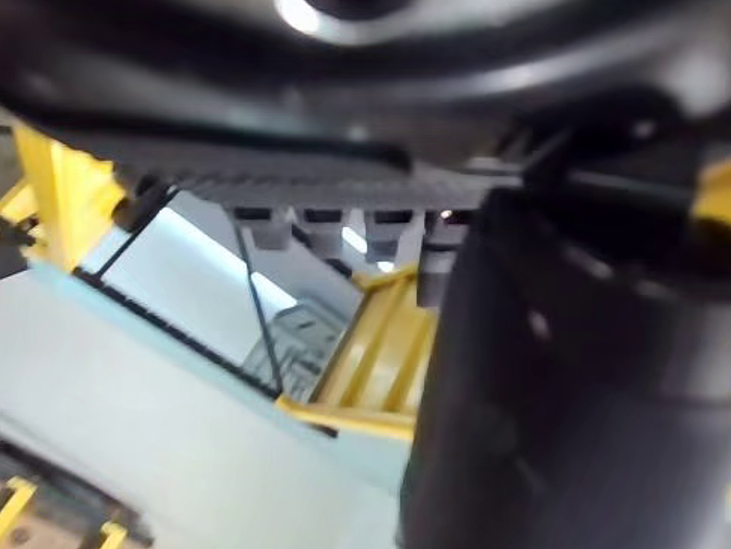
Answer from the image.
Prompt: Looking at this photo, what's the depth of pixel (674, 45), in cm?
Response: 4.6

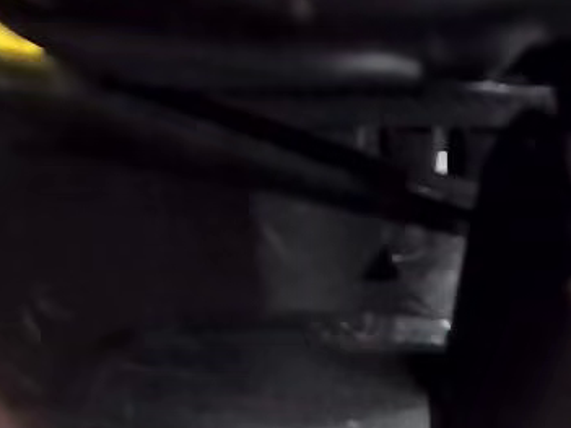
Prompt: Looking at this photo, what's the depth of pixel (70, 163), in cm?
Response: 8.0

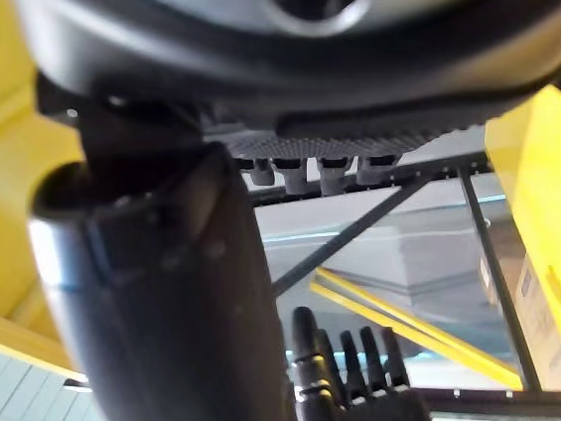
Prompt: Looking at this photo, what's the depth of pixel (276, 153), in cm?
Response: 8.8

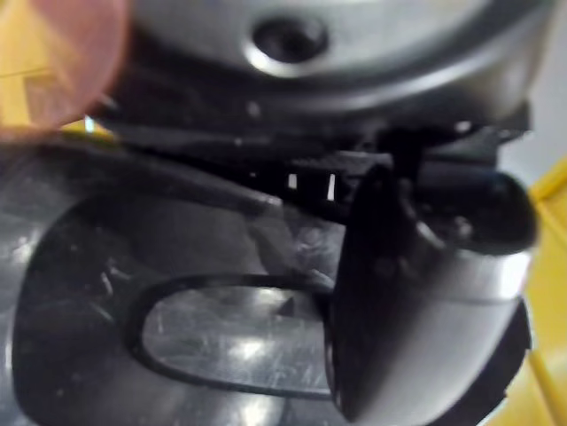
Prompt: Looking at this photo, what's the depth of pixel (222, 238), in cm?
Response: 8.5

